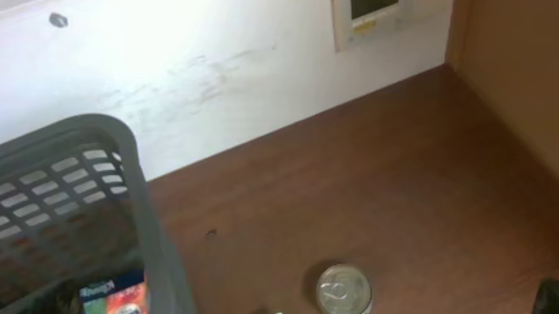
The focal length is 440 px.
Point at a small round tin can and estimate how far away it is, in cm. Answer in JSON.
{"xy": [344, 289], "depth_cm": 58.4}
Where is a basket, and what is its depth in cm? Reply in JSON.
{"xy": [33, 217], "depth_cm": 53.4}
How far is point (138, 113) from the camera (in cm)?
64.6
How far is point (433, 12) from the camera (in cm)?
74.5
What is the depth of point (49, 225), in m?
0.554
